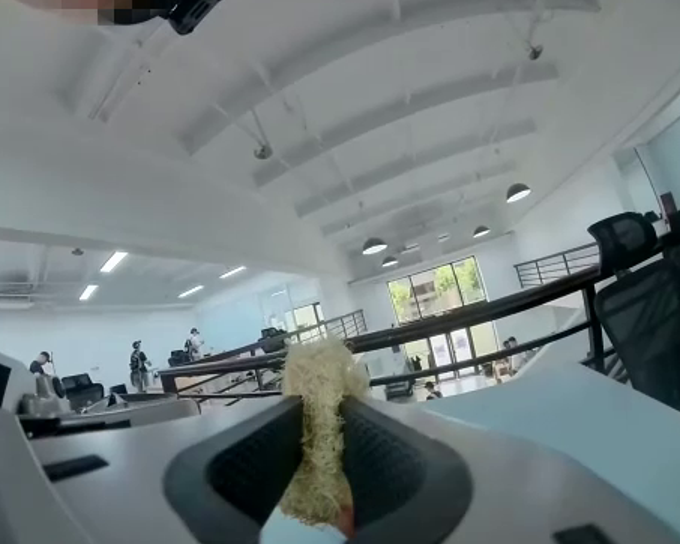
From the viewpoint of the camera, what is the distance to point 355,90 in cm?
250.6

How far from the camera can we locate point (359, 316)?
664.8 cm

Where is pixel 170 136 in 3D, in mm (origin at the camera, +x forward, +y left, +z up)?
(2043, 1991, 1666)

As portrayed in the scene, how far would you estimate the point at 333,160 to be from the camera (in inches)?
146.23

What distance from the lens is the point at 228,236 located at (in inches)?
117.95

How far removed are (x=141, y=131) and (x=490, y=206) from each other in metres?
7.869

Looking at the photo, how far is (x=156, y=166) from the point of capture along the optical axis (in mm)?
2041

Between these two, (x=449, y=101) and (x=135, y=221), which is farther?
(x=449, y=101)

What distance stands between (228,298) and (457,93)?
664.7cm

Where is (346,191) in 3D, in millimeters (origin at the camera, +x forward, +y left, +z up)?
(4661, -140, 1709)

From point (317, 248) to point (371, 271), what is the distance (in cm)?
207.8

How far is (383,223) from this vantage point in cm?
640.2

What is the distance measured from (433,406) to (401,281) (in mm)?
6111

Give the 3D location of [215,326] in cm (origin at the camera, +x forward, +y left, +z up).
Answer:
(556.5, 344.0, -151.1)

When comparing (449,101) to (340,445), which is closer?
(340,445)

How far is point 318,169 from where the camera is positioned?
3.885 metres

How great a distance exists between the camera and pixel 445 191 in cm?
514.0

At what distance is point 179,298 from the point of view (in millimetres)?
5558

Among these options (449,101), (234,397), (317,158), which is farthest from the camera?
(317,158)

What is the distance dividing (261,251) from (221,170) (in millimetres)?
1458

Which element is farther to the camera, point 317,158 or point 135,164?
point 317,158

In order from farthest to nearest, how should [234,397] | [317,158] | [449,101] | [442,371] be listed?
[317,158] → [449,101] → [234,397] → [442,371]

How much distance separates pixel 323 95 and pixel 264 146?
3.950 ft
